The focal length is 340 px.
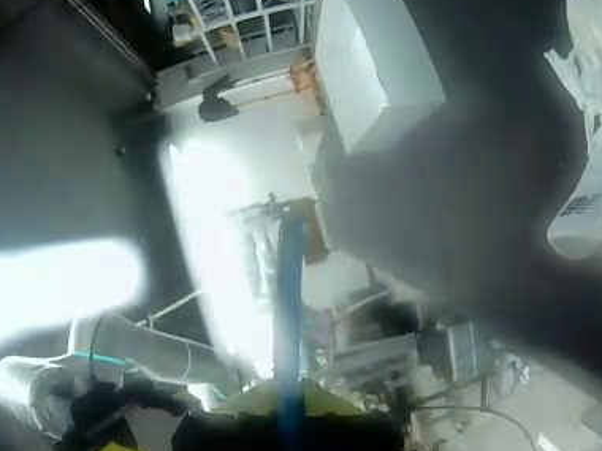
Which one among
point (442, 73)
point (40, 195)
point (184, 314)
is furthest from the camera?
point (184, 314)

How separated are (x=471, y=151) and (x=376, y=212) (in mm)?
678

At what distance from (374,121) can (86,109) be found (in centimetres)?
388.0

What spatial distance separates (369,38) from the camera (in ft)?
1.448

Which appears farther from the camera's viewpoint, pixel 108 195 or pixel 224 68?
pixel 224 68

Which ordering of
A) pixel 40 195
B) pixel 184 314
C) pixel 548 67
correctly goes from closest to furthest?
pixel 548 67, pixel 40 195, pixel 184 314

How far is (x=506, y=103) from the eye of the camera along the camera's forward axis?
0.318m

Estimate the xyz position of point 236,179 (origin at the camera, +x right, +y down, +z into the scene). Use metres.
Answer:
(-0.899, -0.655, 4.632)

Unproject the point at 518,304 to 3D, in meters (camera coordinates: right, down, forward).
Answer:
(0.308, 0.103, 0.388)

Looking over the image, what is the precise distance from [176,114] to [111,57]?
55.65 inches

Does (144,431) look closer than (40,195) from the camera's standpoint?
No

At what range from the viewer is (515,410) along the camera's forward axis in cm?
153.4

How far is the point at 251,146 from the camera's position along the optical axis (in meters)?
4.664

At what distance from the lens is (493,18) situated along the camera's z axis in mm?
273

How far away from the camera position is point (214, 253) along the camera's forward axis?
14.844ft

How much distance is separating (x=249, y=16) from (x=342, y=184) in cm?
337.7

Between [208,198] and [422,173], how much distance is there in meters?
4.286

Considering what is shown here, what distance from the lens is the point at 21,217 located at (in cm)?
206.9

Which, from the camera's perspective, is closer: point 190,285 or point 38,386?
point 38,386

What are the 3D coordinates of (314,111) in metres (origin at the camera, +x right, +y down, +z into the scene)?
(0.199, -1.673, 4.703)

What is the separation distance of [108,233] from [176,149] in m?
1.703

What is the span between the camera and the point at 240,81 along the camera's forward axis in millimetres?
4693

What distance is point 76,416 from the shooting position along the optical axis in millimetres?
232
